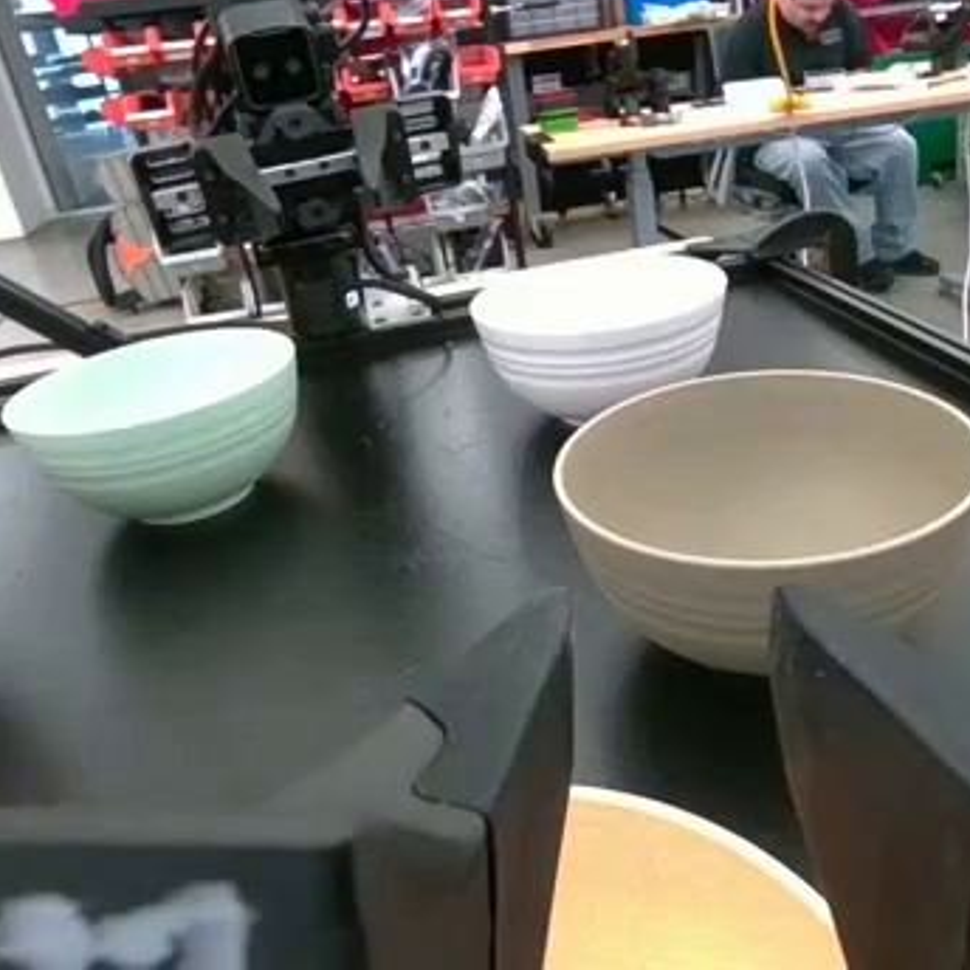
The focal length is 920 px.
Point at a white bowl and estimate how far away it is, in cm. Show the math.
Position in the image: (556, 336)
Edges: (488, 357), (721, 313)
Size in pixels = √((721 − 488)² + (357 − 313)²) = 237 px
Actual size ≈ 13.3 cm
Depth = focal length × actual size / size in pixels = 920 × 13.3 / 237 = 51.6 cm
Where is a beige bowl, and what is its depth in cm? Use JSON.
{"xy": [757, 480], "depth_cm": 39.0}
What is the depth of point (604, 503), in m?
0.36
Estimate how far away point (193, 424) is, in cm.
44.6
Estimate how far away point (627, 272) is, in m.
0.60
